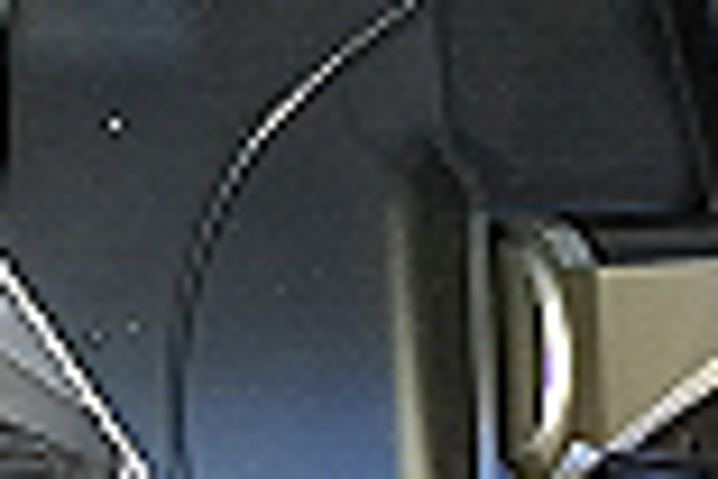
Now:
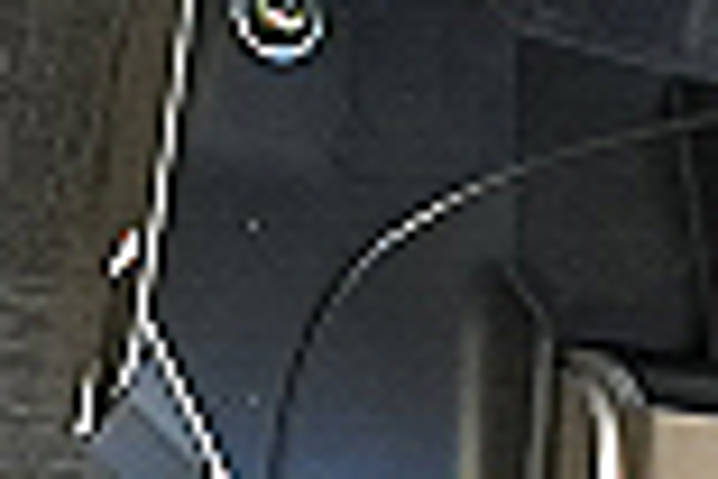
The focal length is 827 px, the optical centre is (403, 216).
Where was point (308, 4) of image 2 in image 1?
out of view
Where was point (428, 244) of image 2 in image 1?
[327, 113]
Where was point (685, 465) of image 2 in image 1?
[638, 326]
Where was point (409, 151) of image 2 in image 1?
[298, 17]
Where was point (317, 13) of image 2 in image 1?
out of view
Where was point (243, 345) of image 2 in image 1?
[115, 264]
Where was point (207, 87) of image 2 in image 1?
out of view
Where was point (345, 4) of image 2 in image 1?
out of view
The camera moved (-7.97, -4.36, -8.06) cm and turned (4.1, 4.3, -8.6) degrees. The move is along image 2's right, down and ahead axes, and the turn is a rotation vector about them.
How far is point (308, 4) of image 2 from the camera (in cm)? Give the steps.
In image 1: out of view, so can't triangulate
Depth: about 50.8 cm
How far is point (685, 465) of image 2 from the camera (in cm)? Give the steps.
In image 1: (638, 326)
Lens distortion: small
Corrected for the turn = (638, 326) rotated by (-4.1, -4.3, 8.6) degrees = (552, 414)
Parallax in x = 552 - 685 = -133 px
Pixels from centre = 552 - 403 = 149 px
Depth = (focal length * move right - pixels from centre * move ahead) / parallax = (827 * (-7.97) - 149 * (-8.06)) / (-133) = (-6591.19 - (-1200.94)) / (-133) = -5390.25 / (-133) = 40.5 cm
